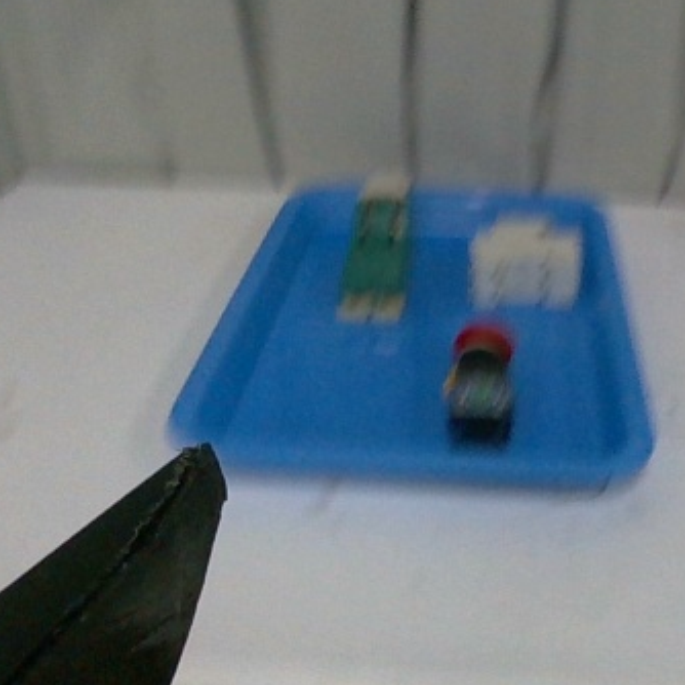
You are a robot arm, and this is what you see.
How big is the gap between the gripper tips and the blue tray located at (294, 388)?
16.7in.
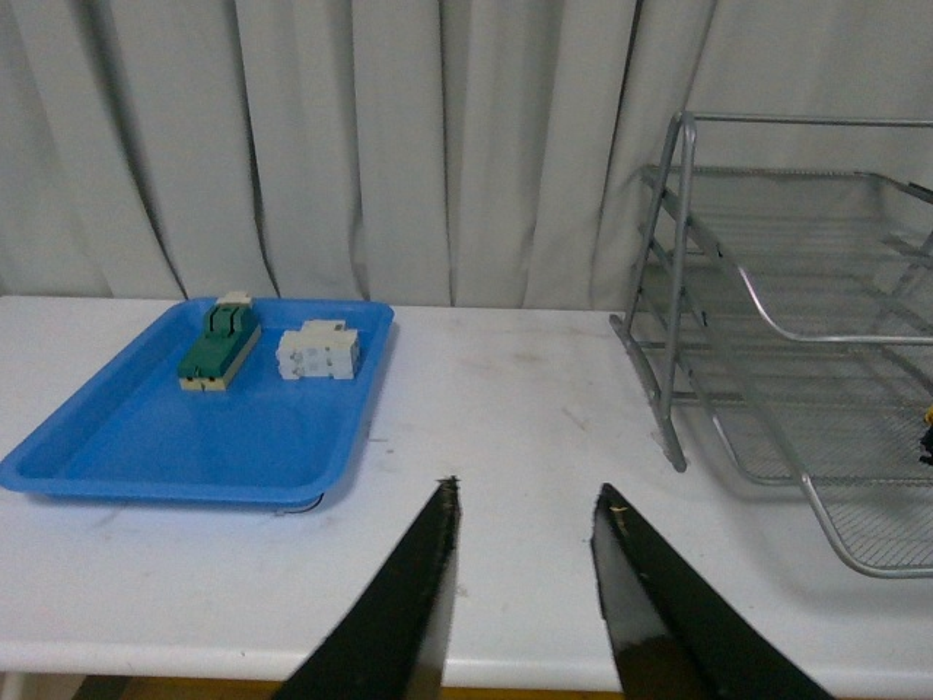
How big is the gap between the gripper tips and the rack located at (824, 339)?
13.7in.
